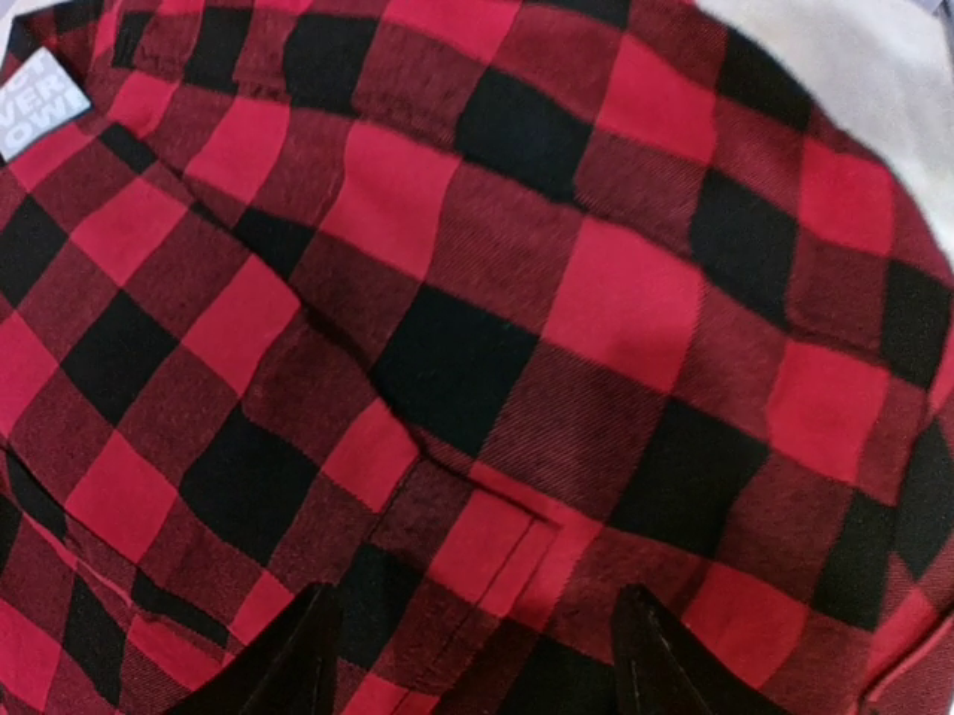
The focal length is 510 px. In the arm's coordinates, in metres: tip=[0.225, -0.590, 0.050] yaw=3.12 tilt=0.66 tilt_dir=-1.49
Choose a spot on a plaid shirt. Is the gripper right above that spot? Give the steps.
Plaid shirt: at (482, 316)
Where the gripper would land: (484, 574)
Gap right in the picture ≈ -0.001 m
Gap up in the picture ≈ 0.072 m
Picture right, in the arm's axes = (cos(yaw), sin(yaw)) = (cos(3.12), sin(3.12)) = (-1.000, 0.022)
Picture up, in the arm's axes = (-sin(yaw), cos(yaw)) = (-0.022, -1.000)
Move = gap right × picture right + gap up × picture up = -0.001 × (-1.000, 0.022) + 0.072 × (-0.022, -1.000) = (-0.001, -0.072) m
Target = tip + move = (0.225, -0.590) + (-0.001, -0.072) = (0.224, -0.662) m
Distance to move = √((-0.001)² + (-0.072)²) = 0.072 m
Lined up (within 0.02 m)? 0.072 ≥ 0.02, so no
